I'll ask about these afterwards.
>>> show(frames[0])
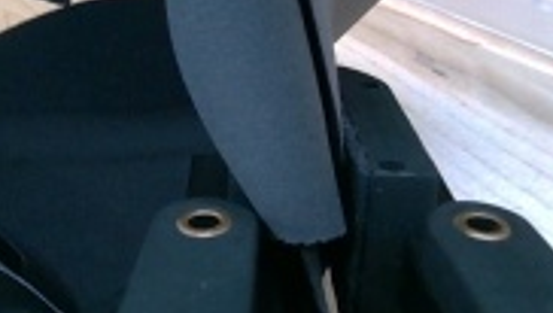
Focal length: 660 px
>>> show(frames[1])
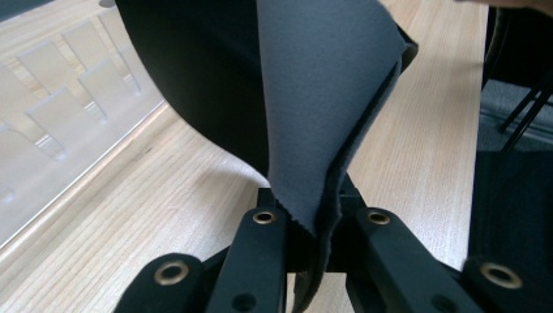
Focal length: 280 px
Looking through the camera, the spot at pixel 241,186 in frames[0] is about 8 cm away.
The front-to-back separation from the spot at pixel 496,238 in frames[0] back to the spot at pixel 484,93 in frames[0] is 19 cm.
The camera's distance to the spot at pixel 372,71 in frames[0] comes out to 28 cm.
